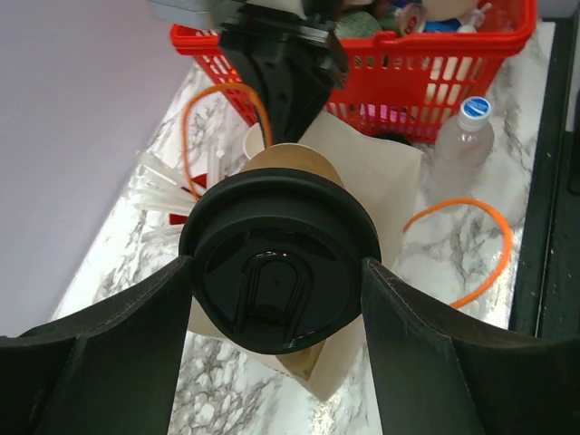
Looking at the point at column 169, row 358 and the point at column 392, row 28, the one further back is the point at column 392, row 28.
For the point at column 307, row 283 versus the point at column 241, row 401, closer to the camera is the point at column 307, row 283.
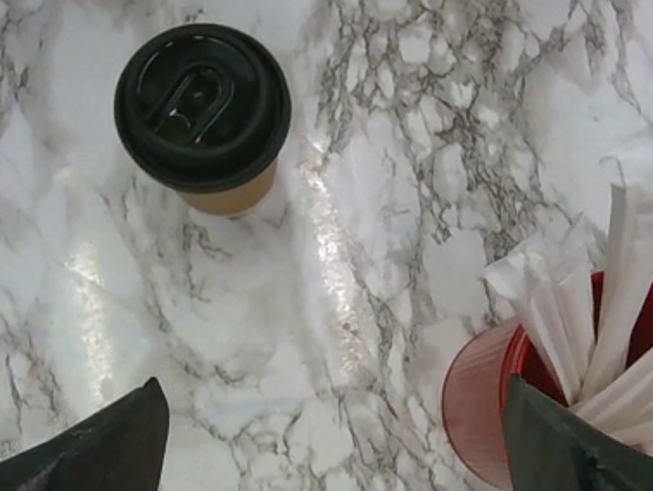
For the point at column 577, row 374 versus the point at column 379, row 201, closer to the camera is the point at column 577, row 374.
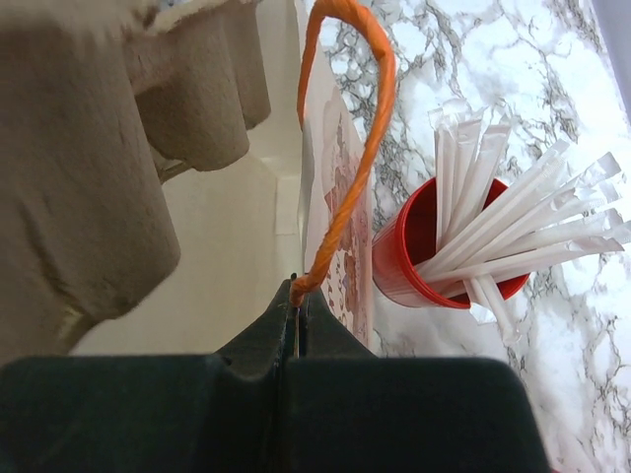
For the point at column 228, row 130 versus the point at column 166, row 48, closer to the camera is the point at column 166, row 48.
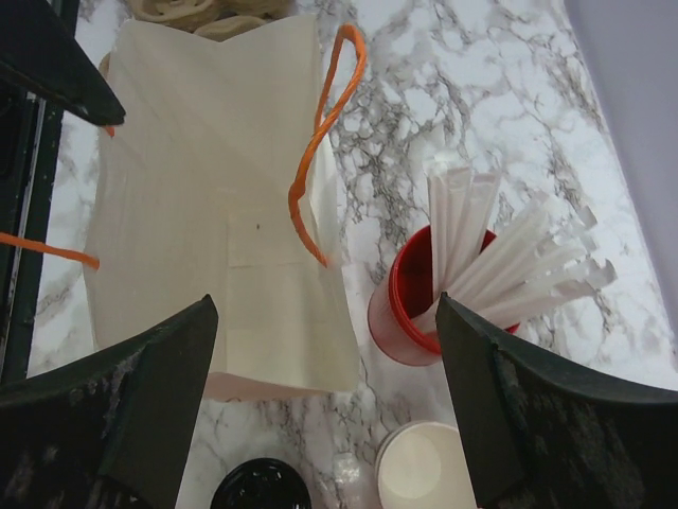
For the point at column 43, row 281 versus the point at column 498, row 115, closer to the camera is the point at column 43, row 281.
